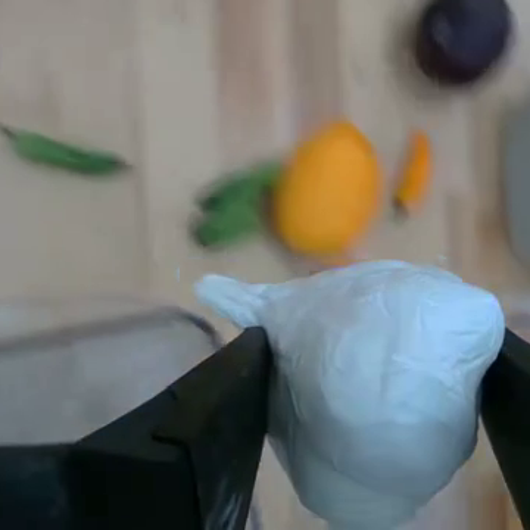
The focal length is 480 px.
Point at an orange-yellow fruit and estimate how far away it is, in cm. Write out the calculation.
Position in the image: (326, 200)
Edge pixels: (302, 253), (359, 132)
Span in the image = sqrt((359 - 302)**2 + (253 - 132)**2) = 134 px
Physical span ~ 7.4 cm
Depth = focal length * physical span / span in the image = 480 * 7.4 / 134 = 26.5 cm
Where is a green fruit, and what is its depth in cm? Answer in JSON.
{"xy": [44, 152], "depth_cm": 24.9}
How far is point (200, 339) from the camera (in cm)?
28.7
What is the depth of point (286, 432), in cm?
8.7
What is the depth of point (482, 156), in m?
0.342
